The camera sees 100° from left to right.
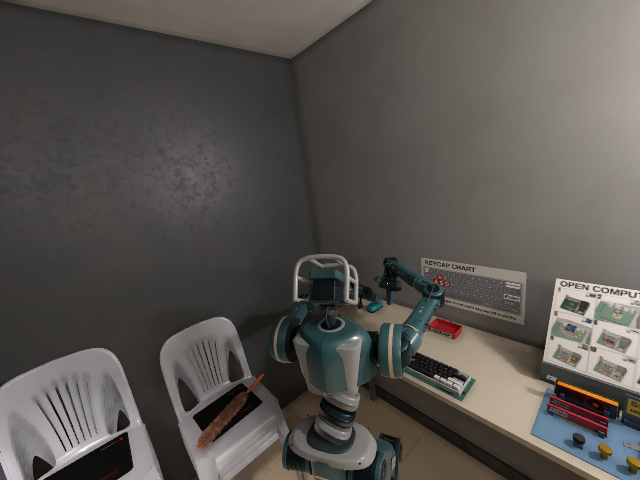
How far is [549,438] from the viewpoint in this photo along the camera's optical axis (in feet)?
2.56

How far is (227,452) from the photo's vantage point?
1173mm

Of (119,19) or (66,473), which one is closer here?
(66,473)

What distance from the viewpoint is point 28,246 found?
1.08 m

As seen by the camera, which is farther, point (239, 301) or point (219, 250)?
point (239, 301)

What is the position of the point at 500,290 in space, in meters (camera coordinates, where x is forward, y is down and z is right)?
(1.191, 0.224, 0.800)

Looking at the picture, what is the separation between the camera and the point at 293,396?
207.2 cm

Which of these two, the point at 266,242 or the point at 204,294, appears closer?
the point at 204,294

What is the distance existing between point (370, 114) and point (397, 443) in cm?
160.6

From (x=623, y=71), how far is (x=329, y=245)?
1.55 meters

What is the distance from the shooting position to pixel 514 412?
34.52 inches

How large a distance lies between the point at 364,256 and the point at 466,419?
1.07 metres

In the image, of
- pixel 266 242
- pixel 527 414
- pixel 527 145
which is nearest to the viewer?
pixel 527 414

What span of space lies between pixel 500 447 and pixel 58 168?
2.45 meters

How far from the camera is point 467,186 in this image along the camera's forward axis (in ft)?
3.88

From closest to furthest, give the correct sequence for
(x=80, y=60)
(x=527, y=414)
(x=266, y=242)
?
1. (x=527, y=414)
2. (x=80, y=60)
3. (x=266, y=242)

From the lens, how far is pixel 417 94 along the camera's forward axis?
124.2cm

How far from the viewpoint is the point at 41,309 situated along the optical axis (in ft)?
3.68

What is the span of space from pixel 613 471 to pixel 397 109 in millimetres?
1442

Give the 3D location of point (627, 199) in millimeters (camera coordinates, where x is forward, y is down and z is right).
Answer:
(847, -128, 969)

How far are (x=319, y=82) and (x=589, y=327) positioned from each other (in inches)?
68.20

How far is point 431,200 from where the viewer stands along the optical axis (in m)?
1.32

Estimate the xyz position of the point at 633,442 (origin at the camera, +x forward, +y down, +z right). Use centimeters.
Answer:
(74.2, 55.9, 86.5)
